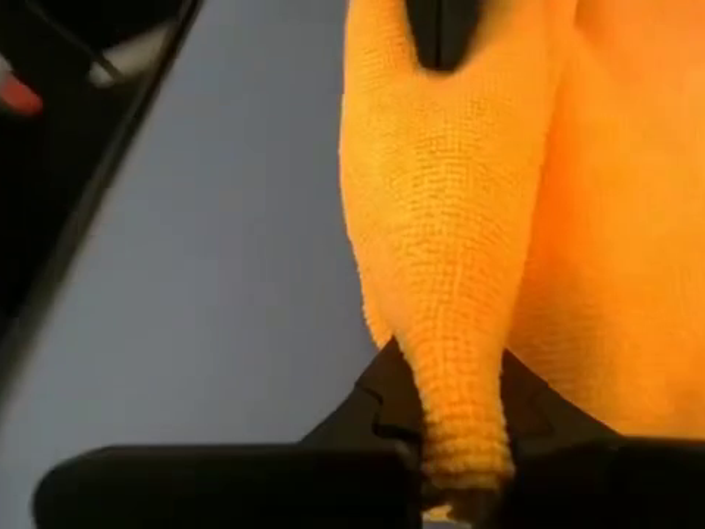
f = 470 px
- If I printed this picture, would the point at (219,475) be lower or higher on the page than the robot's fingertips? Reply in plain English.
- In the picture, the point at (219,475) appears lower than the robot's fingertips.
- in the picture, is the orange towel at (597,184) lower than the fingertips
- No.
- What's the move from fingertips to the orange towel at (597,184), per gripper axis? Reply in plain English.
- 0.049 meters right, 0.031 meters up and 0.035 meters forward in the hand's frame.
